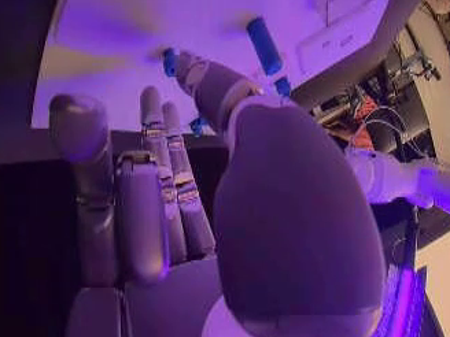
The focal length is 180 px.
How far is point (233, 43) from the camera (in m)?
0.16
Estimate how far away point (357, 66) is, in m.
0.40
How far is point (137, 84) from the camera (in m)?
0.15
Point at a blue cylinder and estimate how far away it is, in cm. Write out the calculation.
Location: (268, 54)
Opposite edges: (253, 19), (276, 72)
Apparent size = sqrt((276 - 253)^2 + (72 - 19)^2) = 58 px
Real size ≈ 4.3 cm
Depth = focal length * real size / apparent size = 180 * 4.3 / 58 = 13.3 cm
